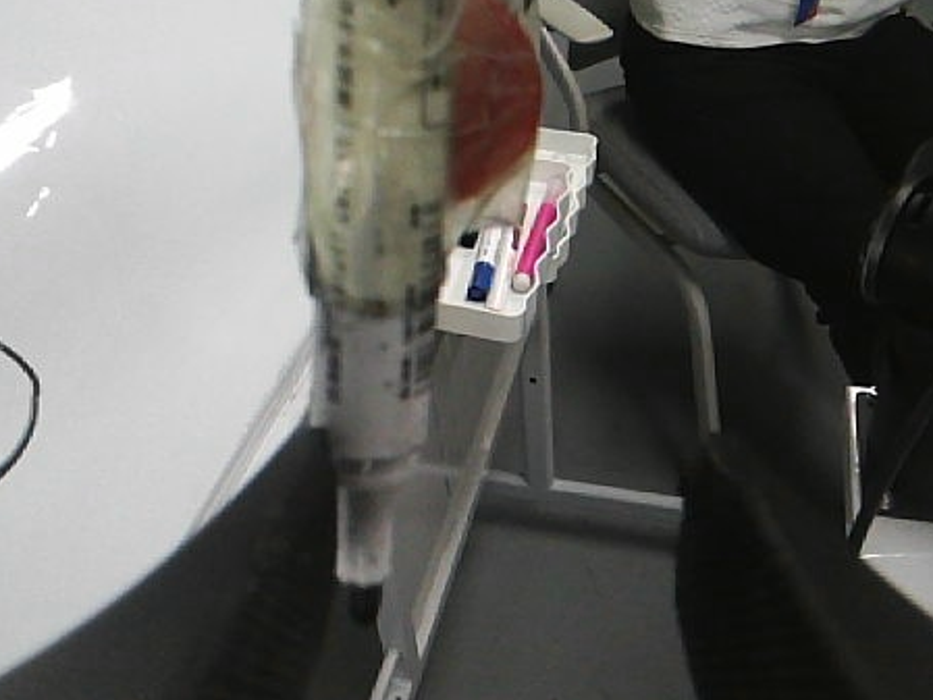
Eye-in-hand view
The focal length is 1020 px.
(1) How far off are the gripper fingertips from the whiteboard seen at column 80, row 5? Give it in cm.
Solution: 39.8
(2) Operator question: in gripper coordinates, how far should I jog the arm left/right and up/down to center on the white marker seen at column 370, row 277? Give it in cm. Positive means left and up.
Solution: +1.6, +2.4
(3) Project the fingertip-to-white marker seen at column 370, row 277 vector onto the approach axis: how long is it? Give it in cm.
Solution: 0.8
